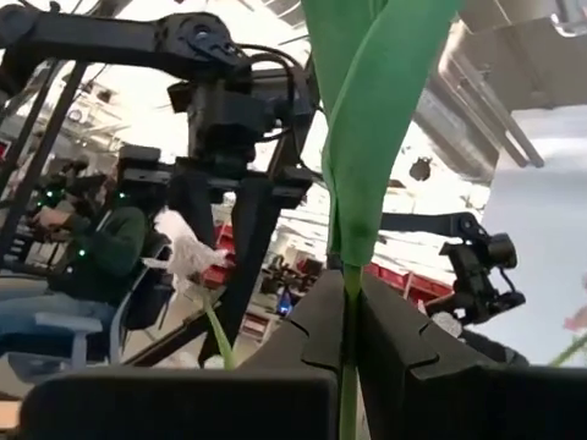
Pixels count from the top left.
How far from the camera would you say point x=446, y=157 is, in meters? 3.71 m.
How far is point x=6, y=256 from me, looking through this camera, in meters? 1.42 m.
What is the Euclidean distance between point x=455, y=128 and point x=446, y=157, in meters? 0.35 m.
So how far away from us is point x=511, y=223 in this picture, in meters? 3.14 m.
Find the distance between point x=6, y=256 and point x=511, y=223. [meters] 3.27 m.
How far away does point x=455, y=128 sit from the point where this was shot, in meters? 3.43 m.
